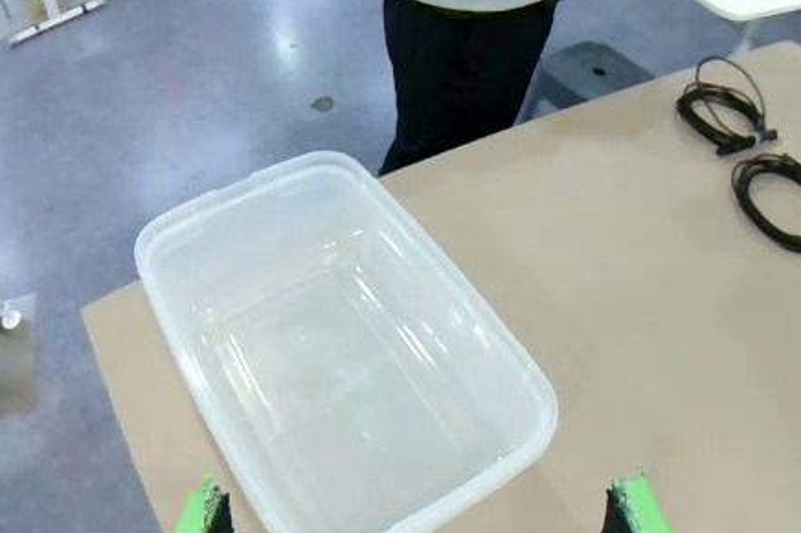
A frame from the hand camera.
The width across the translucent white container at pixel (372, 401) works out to 21 cm.
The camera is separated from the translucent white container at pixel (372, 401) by 56 cm.
